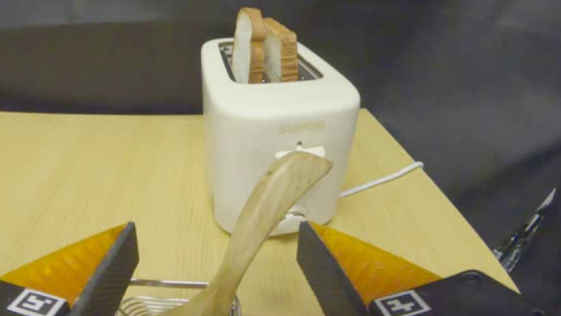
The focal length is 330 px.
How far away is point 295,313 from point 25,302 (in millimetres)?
219

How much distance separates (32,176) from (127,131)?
0.172 metres

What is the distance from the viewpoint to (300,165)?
159mm

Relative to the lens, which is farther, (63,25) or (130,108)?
(130,108)

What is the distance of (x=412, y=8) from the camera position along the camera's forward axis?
40.8 cm

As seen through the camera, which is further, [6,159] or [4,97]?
[4,97]

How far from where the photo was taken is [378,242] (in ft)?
1.012

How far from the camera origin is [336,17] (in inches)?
16.46

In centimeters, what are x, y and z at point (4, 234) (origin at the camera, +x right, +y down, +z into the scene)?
(-27.7, 10.9, 25.0)

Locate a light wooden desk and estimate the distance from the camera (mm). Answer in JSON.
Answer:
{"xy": [29, 168], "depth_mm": 352}

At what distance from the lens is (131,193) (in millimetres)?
349

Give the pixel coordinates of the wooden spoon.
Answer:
(230, 274)

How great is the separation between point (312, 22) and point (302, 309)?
15.37 inches

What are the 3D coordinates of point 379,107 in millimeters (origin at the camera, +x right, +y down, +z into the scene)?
(170, -91, 540)

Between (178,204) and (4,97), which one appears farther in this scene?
(4,97)

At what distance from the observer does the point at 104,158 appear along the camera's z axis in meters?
0.400

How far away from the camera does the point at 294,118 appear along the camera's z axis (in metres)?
0.232

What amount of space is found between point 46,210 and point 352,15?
0.481 m

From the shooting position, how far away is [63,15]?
14.84 inches
